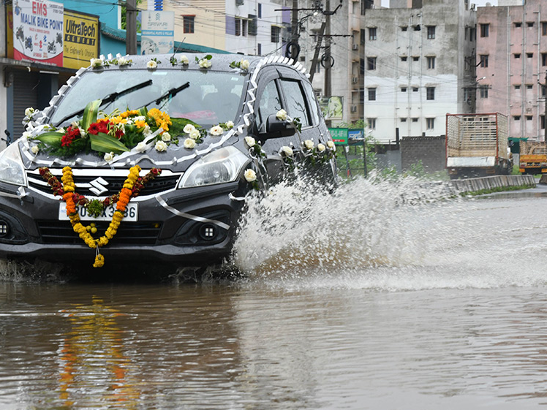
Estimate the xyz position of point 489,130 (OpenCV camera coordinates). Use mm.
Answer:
(11049, -3814, 59133)

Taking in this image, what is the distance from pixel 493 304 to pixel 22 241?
3.59 meters

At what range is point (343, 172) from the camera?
36710 millimetres

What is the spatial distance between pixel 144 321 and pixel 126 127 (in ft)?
7.72

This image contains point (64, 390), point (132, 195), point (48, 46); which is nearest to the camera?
point (64, 390)

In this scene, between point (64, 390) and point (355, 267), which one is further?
point (355, 267)

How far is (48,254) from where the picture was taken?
29.0 ft

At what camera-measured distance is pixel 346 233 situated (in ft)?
33.4

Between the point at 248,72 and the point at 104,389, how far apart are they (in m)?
5.59

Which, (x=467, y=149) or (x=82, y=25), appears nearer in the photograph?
(x=82, y=25)

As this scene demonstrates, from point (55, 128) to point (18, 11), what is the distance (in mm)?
25407

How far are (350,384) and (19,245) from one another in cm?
451

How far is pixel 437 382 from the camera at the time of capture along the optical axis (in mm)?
5056

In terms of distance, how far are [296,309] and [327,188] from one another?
3516 millimetres

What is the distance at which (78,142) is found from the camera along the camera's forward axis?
8.95 metres

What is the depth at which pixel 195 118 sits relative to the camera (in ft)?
31.5

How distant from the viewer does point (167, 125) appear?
9.11 m

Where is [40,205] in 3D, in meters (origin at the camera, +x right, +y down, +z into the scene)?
(-1.74, 0.00, 8.77)

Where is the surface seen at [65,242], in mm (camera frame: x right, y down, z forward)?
(-1554, 278, 8789)

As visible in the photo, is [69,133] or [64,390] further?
[69,133]

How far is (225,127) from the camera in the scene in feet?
30.4

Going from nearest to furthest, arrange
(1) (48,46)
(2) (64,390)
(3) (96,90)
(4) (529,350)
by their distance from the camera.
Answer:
(2) (64,390) < (4) (529,350) < (3) (96,90) < (1) (48,46)

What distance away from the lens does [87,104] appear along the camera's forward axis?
9774 millimetres
